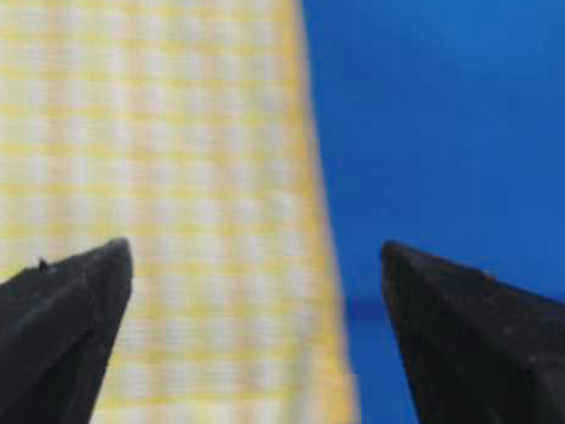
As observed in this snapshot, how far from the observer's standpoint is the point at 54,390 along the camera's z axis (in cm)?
12.4

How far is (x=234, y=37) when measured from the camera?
11.14 inches

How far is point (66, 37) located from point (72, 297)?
17.6 centimetres

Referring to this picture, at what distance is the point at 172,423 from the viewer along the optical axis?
0.235 m

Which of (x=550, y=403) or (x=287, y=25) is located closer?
(x=550, y=403)

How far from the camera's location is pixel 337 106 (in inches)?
11.50

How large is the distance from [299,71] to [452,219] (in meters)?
0.078

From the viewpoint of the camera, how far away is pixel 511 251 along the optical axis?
0.288 meters

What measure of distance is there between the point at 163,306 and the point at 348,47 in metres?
0.126

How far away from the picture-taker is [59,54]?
26.6 centimetres

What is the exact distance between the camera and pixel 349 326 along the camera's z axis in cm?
26.2

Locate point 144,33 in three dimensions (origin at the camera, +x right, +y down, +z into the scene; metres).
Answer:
(-0.049, -0.063, 0.274)

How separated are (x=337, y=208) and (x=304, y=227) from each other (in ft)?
0.049

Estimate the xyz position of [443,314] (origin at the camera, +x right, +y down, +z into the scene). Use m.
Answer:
(0.023, 0.015, 0.114)

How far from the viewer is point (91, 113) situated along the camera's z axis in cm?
26.3

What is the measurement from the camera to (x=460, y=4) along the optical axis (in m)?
0.325

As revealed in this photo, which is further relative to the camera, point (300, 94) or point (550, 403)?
point (300, 94)

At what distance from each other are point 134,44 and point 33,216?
0.071 meters

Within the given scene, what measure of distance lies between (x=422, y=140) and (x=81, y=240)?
0.132m

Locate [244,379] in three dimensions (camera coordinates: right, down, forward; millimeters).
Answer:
(-12, 53, 246)
